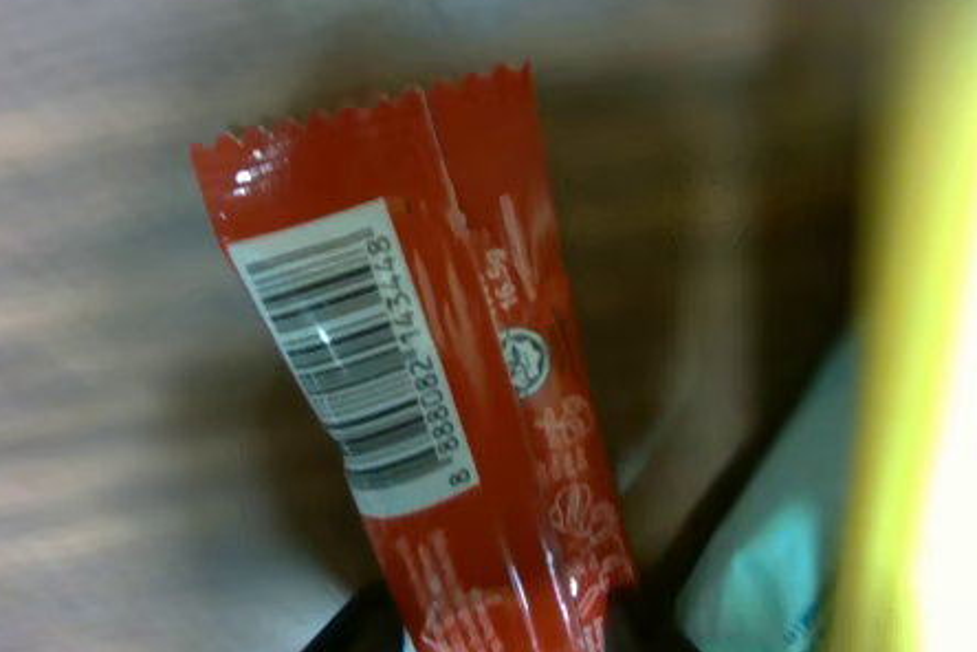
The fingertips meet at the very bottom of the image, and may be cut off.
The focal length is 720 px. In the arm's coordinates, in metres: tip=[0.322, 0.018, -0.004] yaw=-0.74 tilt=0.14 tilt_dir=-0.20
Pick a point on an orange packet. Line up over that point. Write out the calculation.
Orange packet: at (326, 188)
Going straight down, the gripper lands at: (511, 622)
Gap right in the picture ≈ -0.018 m
Gap up in the picture ≈ 0.057 m
Picture right, in the arm's axes = (cos(yaw), sin(yaw)) = (cos(-0.74), sin(-0.74)) = (0.738, -0.674)
Picture up, in the arm's axes = (-sin(yaw), cos(yaw)) = (0.674, 0.738)
Move = gap right · picture right + gap up · picture up = -0.018 · (0.738, -0.674) + 0.057 · (0.674, 0.738) = (0.025, 0.054) m
New position = tip + move = (0.322, 0.018) + (0.025, 0.054) = (0.347, 0.072) m
Length of the move = √(0.025² + 0.054²) = 0.060 m
Lined up before moving (within 0.02 m)? 0.060 ≥ 0.02, so no
